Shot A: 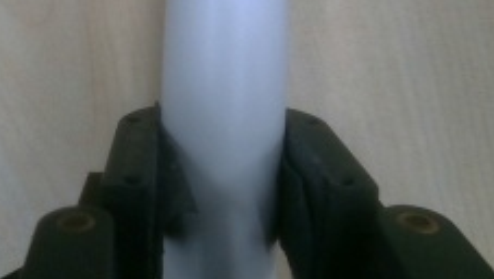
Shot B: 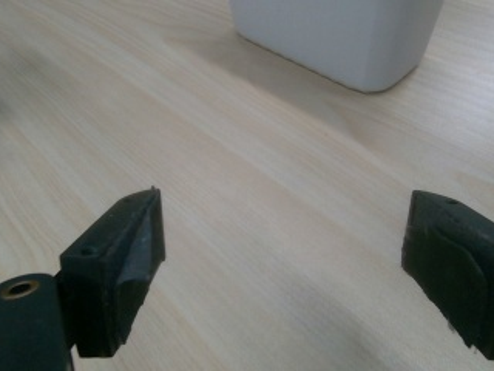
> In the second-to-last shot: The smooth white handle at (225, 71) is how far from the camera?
~3.2 in
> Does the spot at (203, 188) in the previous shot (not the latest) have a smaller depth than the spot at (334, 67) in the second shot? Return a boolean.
true
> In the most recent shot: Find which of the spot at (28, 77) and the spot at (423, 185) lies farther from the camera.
the spot at (28, 77)
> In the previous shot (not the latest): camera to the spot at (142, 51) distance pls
~4.3 in
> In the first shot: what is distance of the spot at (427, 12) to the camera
~4.7 in
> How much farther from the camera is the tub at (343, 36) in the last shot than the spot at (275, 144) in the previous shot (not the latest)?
4.1 in
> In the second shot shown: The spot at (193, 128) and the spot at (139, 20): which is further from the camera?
the spot at (139, 20)
